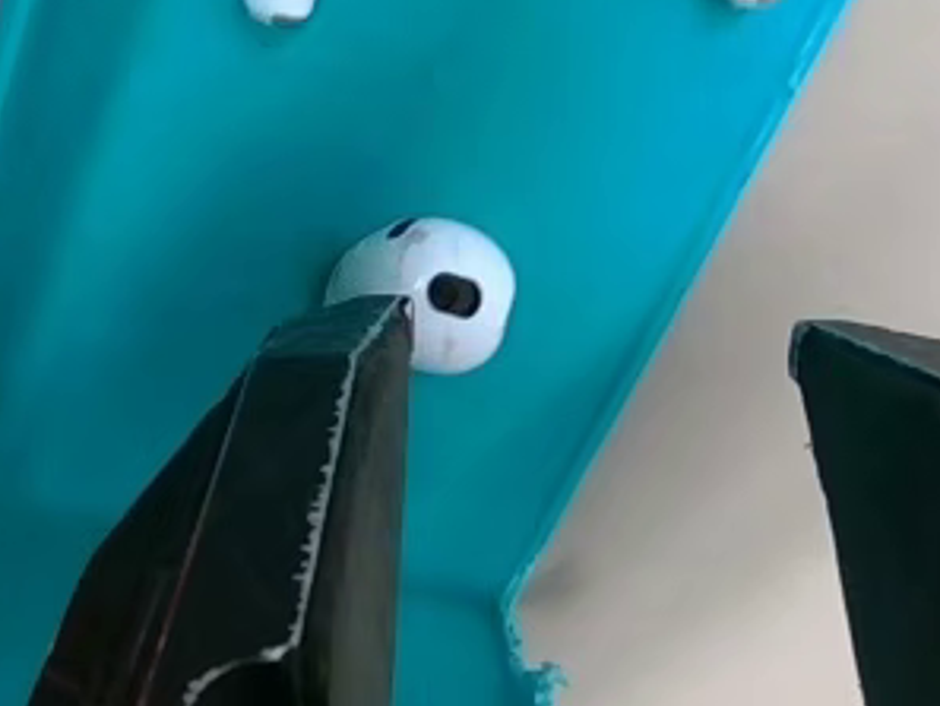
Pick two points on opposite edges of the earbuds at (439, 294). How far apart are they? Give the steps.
Actual size ≈ 1.8 cm
Opposite edges: (364, 238), (501, 340)
Size in pixels = √((501 − 364)² + (340 − 238)²) = 171 px
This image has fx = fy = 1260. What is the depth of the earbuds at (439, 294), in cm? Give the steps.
Distance from the camera = focal length × actual size ÷ size in pixels = 1260 × 1.8 ÷ 171 = 13.3 cm
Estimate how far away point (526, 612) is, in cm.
16.3
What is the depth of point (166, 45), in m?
0.116
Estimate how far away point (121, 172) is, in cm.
12.1
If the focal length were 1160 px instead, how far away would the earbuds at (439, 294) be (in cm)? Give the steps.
Distance from the camera = focal length × actual size ÷ size in pixels = 1160 × 1.8 ÷ 171 = 12.2 cm
